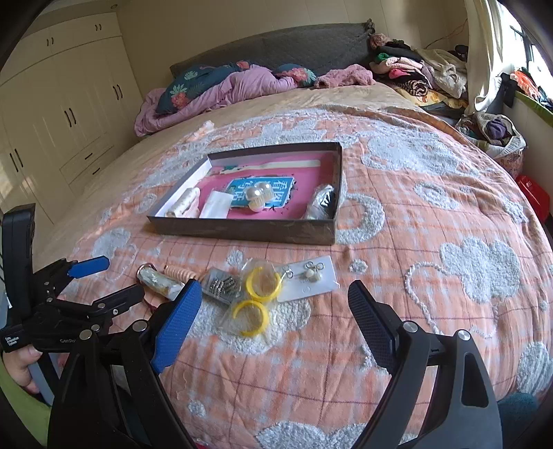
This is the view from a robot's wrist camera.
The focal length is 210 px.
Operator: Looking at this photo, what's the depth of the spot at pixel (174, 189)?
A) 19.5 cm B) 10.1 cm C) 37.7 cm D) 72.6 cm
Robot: C
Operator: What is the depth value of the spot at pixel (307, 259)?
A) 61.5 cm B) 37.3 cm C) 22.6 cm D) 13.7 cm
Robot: C
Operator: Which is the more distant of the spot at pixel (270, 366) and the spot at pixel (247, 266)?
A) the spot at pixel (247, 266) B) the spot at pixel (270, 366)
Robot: A
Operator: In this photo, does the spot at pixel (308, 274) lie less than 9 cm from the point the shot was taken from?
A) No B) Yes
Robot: A
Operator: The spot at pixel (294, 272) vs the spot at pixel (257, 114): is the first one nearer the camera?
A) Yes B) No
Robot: A
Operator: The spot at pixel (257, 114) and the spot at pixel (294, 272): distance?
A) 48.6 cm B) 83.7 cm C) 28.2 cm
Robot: B
